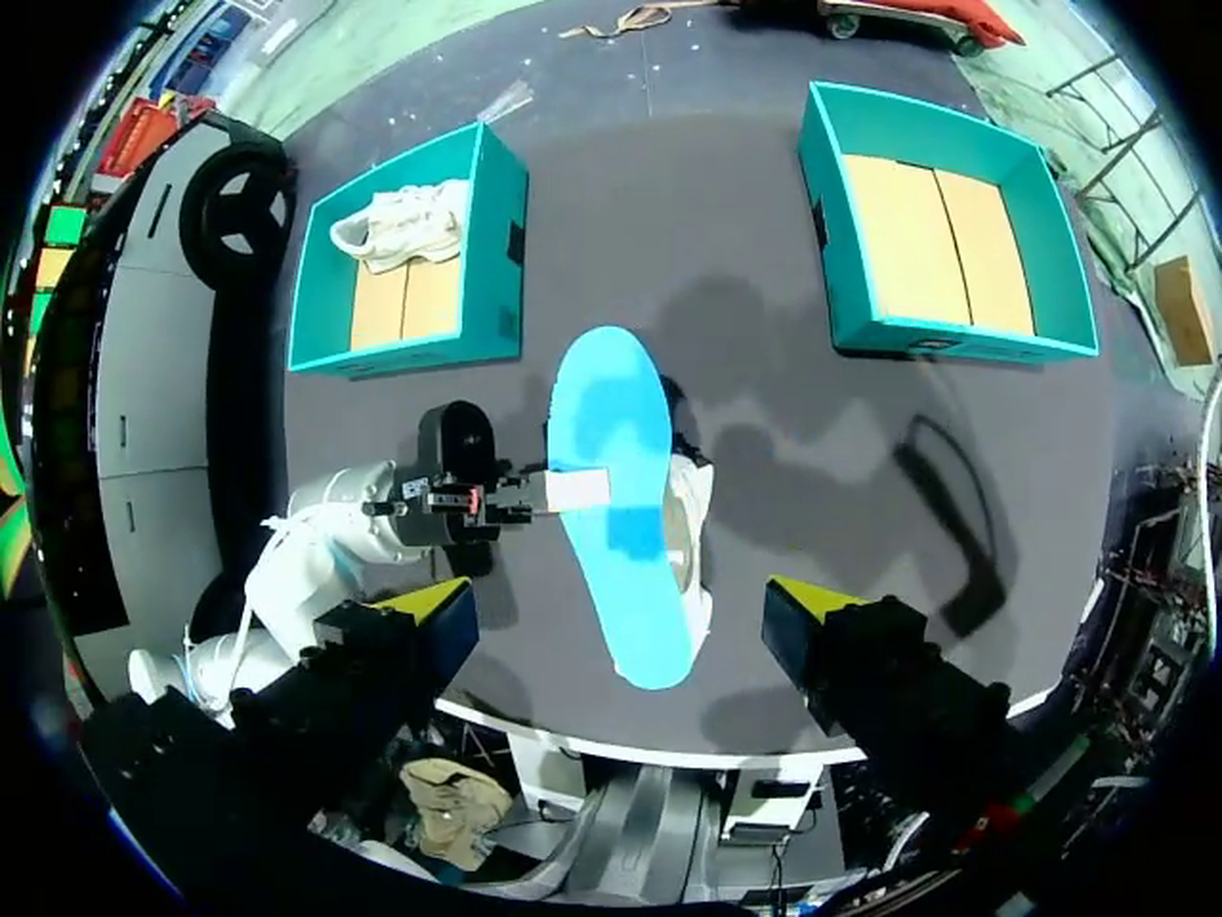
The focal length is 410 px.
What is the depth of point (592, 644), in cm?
52.4
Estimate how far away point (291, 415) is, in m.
0.676
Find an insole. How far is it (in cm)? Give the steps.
Location: (608, 421)
Endpoints: (561, 515), (662, 505)
Span in the image = √((662 - 561)² + (515 - 505)²) = 101 px
True span ≈ 6.8 cm
Depth = focal length × true span / span in the image = 410 × 6.8 / 101 = 27.6 cm
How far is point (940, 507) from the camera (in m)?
0.396
